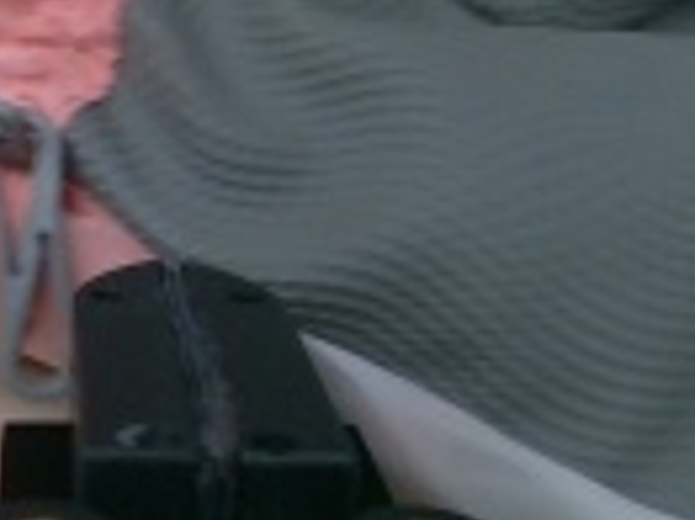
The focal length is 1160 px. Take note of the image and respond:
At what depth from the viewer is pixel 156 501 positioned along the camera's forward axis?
0.073 m

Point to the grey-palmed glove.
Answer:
(628, 167)

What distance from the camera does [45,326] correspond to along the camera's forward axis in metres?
0.107

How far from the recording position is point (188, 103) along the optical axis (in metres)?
0.113

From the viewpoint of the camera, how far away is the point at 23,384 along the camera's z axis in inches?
4.52

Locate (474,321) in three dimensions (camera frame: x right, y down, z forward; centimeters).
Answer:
(1.0, 0.5, 10.2)

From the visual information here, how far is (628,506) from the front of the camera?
102mm

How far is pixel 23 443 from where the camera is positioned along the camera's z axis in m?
0.085

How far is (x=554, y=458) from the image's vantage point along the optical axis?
103mm

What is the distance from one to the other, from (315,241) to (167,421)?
2.9 cm

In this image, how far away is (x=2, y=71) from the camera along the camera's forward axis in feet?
0.375

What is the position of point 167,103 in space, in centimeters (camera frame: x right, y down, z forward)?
(-1.8, -1.6, 11.4)
